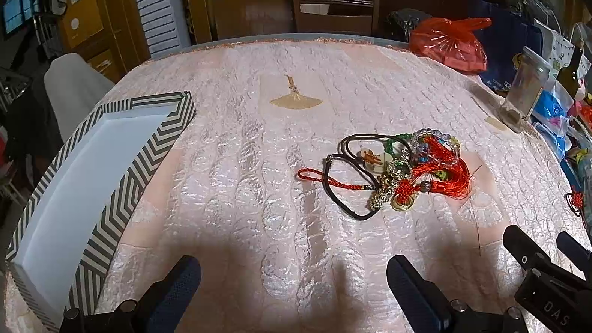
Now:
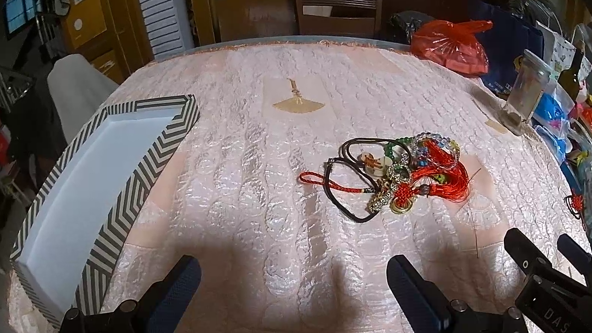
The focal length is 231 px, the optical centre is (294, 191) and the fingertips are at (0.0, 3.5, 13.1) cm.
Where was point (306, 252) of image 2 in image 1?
[305, 251]
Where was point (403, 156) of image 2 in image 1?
[404, 152]
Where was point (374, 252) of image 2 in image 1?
[376, 250]
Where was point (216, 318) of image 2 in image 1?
[212, 320]
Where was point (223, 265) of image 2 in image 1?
[221, 264]
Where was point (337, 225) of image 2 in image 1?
[336, 223]
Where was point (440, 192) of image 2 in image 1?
[442, 189]
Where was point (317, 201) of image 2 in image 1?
[316, 199]
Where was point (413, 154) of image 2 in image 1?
[414, 150]
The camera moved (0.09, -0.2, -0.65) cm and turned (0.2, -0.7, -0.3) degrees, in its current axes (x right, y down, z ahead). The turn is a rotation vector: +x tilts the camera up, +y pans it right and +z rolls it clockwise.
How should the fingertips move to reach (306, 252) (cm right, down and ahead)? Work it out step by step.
Same point in image 1: (305, 251)
Lens distortion: small
Without the rotation = (305, 251) rotated by (-0.2, 0.7, 0.3) degrees = (308, 252)
Shift in x = 308 - 306 = 2 px, too small to triangulate
Depth ~ 18.3 cm
Right of the camera = (x - centre x) * depth / focal length = (306 - 294) * 18.3 / 231 = 1.0 cm
Down from the camera = (y - centre y) * depth / focal length = (252 - 191) * 18.3 / 231 = 4.8 cm
From the fingertips = (right, down, depth) - fingertips = (1.0, 4.8, 18.3) - (0.0, 3.5, 13.1) = (1.0, 1.3, 5.2) cm
Would the fingertips close on that exact spot? no
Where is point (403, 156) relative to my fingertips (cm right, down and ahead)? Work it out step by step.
Same point in image 1: (404, 152)
Lens distortion: small
Without the rotation = (404, 152) rotated by (-0.2, 0.7, 0.3) degrees = (408, 153)
Shift in x = 408 - 403 = 5 px, too small to triangulate
Depth ~ 23.3 cm
Right of the camera ~ 12.1 cm
Down from the camera ~ -3.9 cm
From the fingertips = (right, down, depth) - fingertips = (12.1, -3.9, 23.3) - (0.0, 3.5, 13.1) = (12.1, -7.4, 10.2) cm
Would the fingertips close on that exact spot? no
